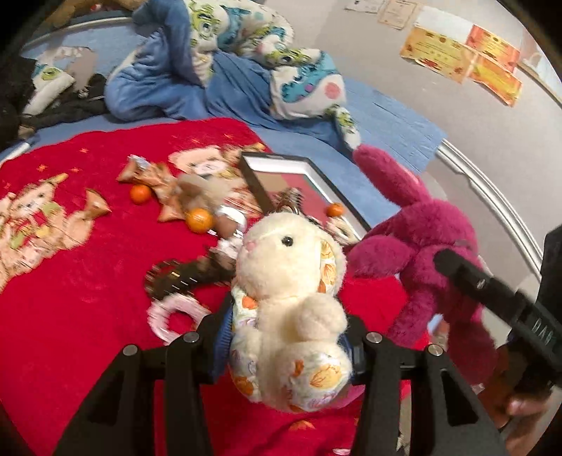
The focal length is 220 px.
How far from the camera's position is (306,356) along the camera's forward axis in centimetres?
6.6

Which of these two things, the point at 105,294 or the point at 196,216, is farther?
the point at 196,216

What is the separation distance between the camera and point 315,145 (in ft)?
2.839

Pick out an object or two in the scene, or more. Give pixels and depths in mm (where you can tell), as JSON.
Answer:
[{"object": "red blanket", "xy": [70, 281]}, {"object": "tan plush", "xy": [197, 189], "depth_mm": 307}, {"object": "dark hair clip", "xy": [190, 277], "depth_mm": 243}, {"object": "cream plush bunny", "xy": [292, 291], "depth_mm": 92}, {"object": "pink ring", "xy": [170, 309]}]

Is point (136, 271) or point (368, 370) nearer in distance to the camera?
point (368, 370)

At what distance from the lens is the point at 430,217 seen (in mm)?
119

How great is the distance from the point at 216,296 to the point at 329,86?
942 millimetres

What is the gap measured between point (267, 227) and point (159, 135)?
59.6cm

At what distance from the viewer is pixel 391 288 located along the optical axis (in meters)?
0.399

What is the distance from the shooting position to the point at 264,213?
40.9cm

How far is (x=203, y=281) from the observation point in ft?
0.831

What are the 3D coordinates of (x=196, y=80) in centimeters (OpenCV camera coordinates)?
(-32.6, -61.1, 60.5)

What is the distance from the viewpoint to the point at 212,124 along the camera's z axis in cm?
62.8

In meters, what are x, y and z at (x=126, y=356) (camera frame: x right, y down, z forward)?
(-0.059, 0.045, 0.058)

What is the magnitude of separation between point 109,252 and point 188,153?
335 mm

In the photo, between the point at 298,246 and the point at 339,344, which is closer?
the point at 339,344

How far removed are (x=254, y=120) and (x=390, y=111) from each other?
2.163 feet

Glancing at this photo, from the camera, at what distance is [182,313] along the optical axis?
22.8 centimetres
